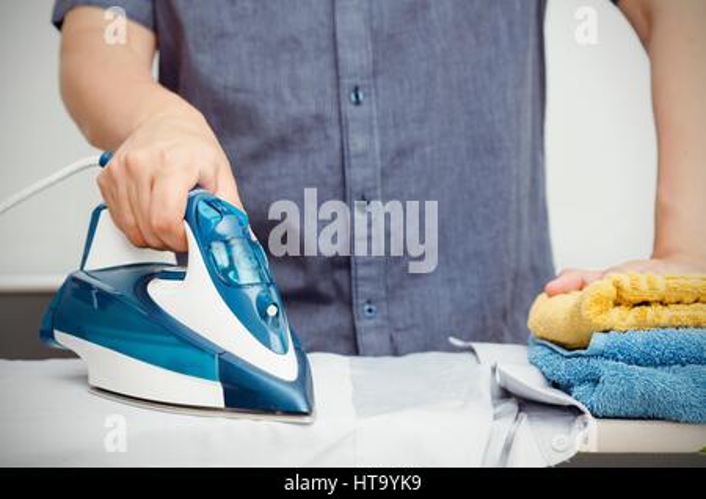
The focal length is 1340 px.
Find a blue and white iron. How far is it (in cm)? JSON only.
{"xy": [182, 319], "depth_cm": 125.4}
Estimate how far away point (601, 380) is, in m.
1.174
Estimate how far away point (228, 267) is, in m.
1.249
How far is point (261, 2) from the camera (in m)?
1.572
